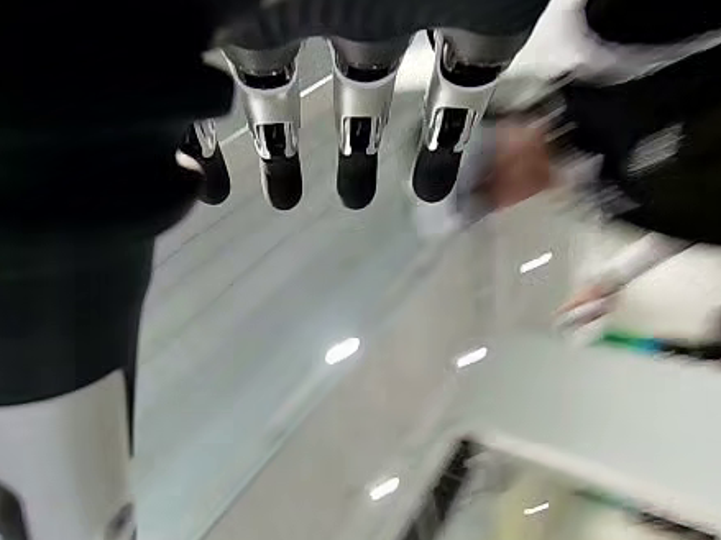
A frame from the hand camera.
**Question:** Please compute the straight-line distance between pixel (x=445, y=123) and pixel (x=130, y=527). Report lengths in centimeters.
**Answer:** 12.7cm

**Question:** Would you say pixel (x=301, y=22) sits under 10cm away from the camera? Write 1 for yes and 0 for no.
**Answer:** 1

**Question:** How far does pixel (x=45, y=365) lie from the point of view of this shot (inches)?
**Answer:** 2.3in

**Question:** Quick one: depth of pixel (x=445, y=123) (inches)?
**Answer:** 6.1in

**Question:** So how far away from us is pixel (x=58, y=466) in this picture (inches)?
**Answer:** 2.5in

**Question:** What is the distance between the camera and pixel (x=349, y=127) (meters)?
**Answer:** 0.180m

